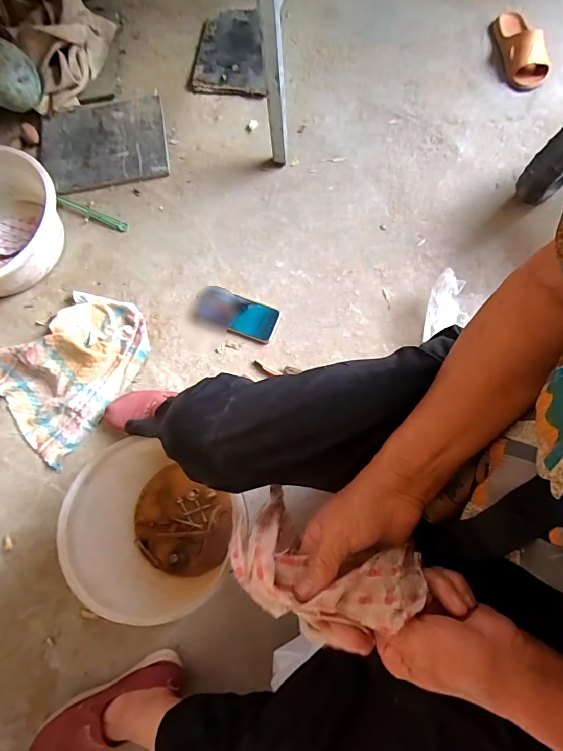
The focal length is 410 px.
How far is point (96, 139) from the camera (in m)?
0.935
